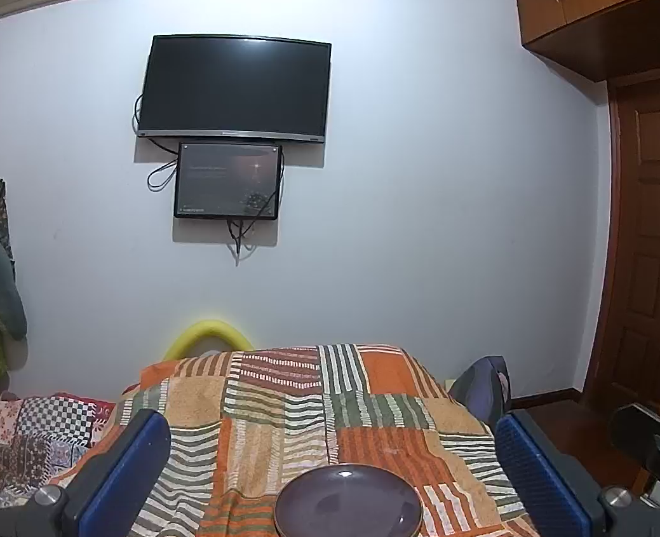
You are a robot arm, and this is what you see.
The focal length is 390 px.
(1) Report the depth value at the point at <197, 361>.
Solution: 786mm from the camera.
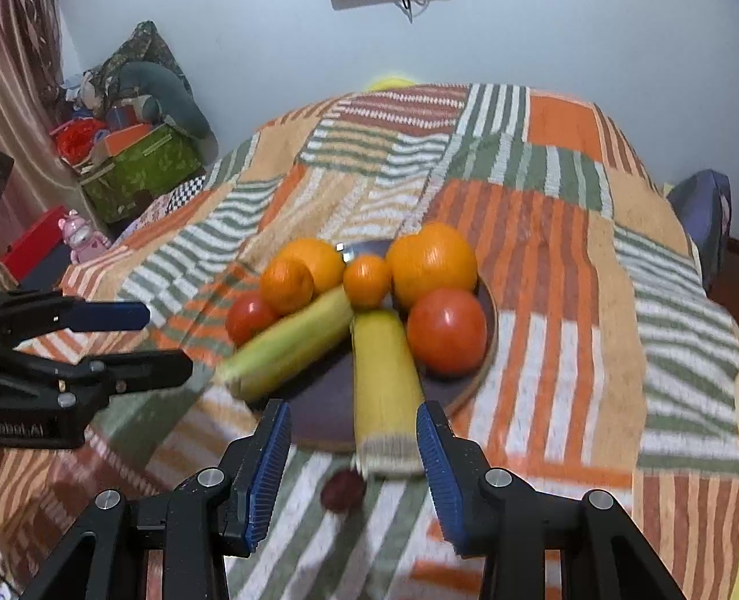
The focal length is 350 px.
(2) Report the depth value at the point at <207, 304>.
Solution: 314mm from the camera.
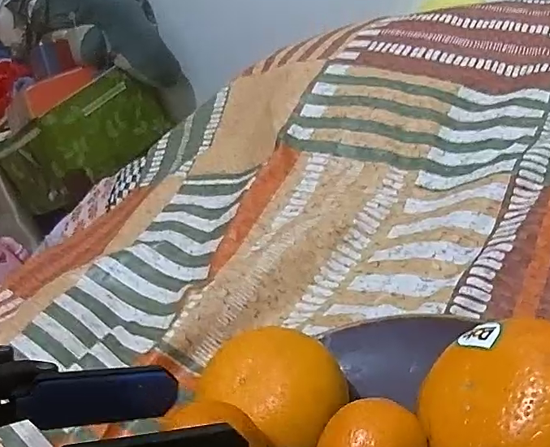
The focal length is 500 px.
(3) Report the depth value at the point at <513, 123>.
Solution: 325mm from the camera.
